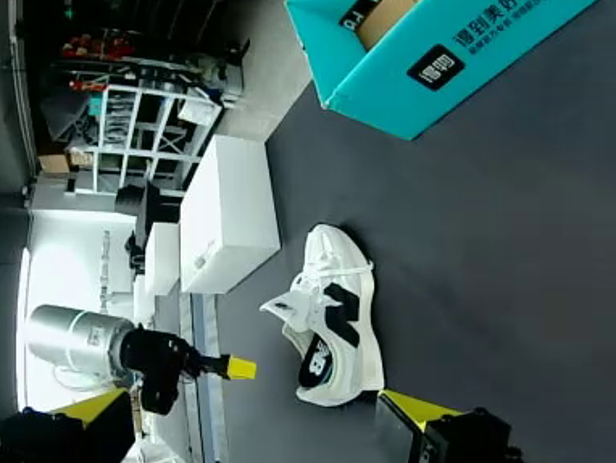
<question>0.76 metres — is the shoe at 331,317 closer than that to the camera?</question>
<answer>yes</answer>
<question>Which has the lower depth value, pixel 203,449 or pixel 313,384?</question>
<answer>pixel 313,384</answer>
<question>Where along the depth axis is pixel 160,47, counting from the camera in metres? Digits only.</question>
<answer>3.13</answer>
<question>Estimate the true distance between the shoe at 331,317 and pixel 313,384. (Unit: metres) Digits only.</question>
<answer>0.10</answer>
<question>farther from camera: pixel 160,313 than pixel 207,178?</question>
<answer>yes</answer>
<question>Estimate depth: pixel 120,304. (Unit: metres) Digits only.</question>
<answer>3.87</answer>
